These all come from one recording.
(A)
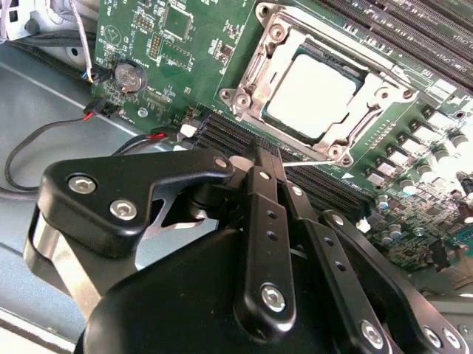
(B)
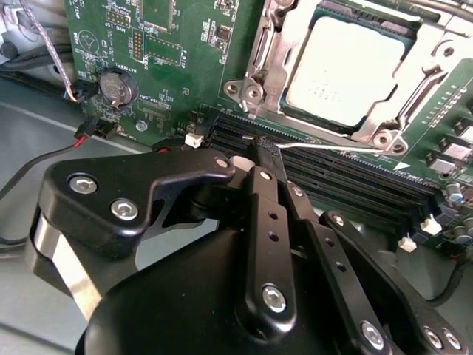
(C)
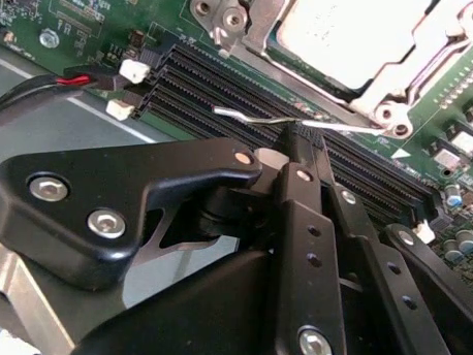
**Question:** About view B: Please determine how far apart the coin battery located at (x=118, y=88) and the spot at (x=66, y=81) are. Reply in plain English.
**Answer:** About 2.7 centimetres apart.

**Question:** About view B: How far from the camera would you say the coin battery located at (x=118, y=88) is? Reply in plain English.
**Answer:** I'd estimate 16.9 centimetres.

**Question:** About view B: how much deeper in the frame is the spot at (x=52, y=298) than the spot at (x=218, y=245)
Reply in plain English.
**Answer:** 4.5 centimetres.

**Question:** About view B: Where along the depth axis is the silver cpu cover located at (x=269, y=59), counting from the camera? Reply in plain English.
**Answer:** That's 13.6 centimetres.

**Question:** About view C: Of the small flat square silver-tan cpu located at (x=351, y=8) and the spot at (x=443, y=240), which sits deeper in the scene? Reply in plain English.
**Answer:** The spot at (x=443, y=240), by depth.

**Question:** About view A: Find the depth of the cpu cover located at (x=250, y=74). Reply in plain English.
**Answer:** Close to 17.7 centimetres.

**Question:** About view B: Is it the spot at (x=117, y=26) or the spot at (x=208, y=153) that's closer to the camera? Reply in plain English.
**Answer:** The spot at (x=208, y=153) is nearer.

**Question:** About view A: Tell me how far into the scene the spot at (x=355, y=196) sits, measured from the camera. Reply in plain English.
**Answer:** Around 21.2 centimetres.

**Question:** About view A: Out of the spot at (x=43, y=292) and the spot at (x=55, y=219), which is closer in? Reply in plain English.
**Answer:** The spot at (x=55, y=219).

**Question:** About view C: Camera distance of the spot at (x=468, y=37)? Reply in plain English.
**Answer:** About 13.5 centimetres from the camera.

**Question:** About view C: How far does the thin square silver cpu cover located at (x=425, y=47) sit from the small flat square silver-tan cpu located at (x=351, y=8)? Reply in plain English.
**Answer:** Approximately 3.0 centimetres.

